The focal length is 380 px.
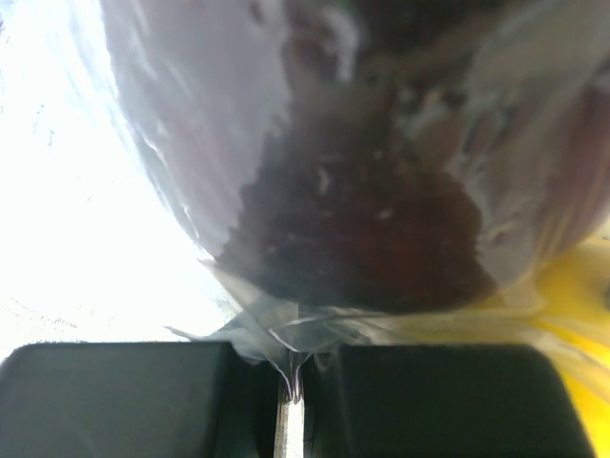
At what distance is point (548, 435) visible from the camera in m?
0.03

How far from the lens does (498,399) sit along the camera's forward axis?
0.03 metres

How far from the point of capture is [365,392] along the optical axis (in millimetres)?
30

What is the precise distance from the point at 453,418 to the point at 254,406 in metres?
0.03

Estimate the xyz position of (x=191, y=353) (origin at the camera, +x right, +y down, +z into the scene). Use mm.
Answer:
(-9, 10, 32)

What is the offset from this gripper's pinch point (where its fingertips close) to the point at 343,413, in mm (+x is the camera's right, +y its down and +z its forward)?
(5, -3, -119)

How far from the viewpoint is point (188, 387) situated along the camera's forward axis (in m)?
0.03

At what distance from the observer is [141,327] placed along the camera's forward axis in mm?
207

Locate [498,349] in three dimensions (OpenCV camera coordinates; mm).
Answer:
(18, 10, 33)

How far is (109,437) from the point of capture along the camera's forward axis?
0.03 m

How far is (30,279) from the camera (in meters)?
0.20

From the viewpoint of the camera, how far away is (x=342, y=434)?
3.0 centimetres

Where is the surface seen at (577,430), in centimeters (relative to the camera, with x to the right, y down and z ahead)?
(2.2, 1.5, 2.9)

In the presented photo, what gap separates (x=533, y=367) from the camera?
0.104 ft

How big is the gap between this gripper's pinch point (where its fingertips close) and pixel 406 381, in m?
0.12

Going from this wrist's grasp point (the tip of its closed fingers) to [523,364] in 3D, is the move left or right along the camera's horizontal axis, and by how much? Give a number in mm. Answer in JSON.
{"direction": "right", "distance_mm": 21}

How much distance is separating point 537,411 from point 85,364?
1.47 inches

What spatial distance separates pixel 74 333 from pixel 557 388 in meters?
0.26
